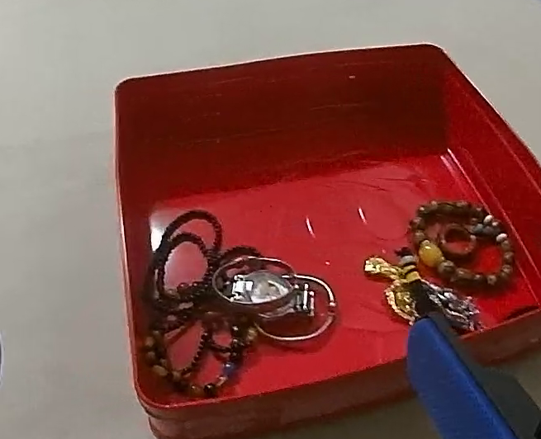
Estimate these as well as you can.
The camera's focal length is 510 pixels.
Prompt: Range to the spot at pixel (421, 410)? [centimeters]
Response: It's 25.5 centimeters away.

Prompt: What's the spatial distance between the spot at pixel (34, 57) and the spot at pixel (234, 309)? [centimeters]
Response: Straight line: 35.6 centimeters.

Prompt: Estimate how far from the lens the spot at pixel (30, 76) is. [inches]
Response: Roughly 17.2 inches.

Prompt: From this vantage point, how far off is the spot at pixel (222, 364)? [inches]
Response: Approximately 10.6 inches.

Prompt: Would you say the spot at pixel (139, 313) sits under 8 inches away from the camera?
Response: No.

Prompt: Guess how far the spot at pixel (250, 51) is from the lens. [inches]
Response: Around 18.5 inches.

